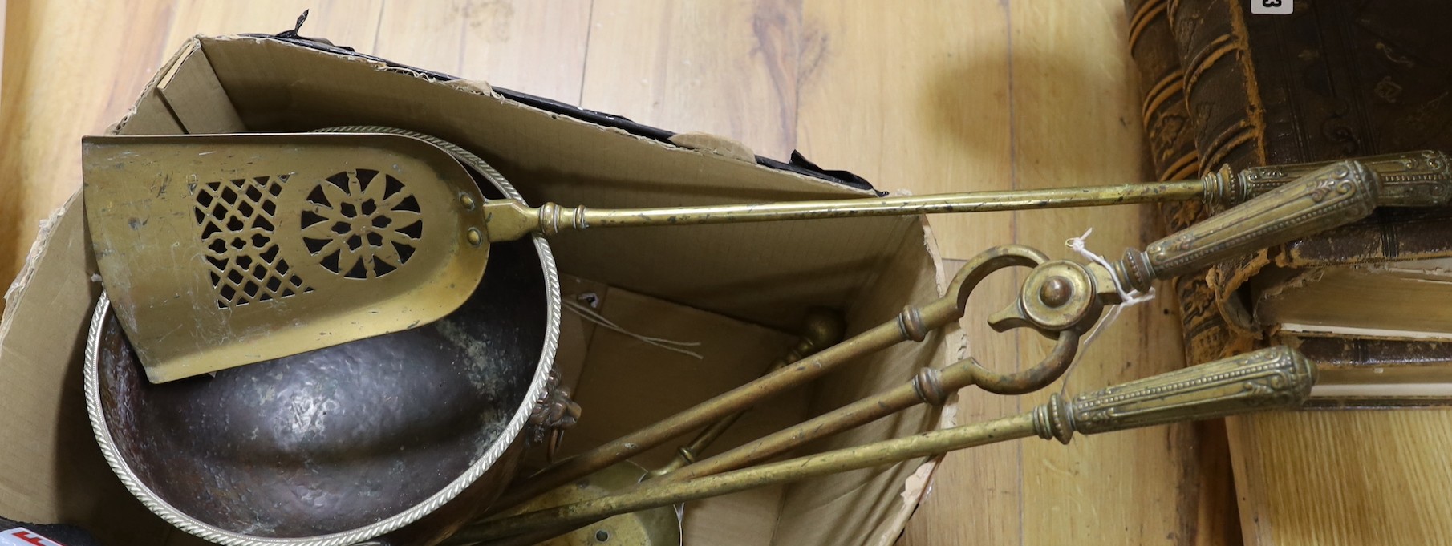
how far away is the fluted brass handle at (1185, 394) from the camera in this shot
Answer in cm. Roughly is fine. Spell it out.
Fifty-three centimetres.
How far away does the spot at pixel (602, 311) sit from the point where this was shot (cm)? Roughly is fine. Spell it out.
Ninety-two centimetres.
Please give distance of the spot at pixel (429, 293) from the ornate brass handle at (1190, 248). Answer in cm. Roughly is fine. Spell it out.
Forty-three centimetres.
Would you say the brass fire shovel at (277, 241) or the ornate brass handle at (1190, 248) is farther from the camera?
The brass fire shovel.
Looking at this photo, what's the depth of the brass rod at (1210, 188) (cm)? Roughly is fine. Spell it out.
Sixty-four centimetres.
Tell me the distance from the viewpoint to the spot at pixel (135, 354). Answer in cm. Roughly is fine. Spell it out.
Seventy-three centimetres.
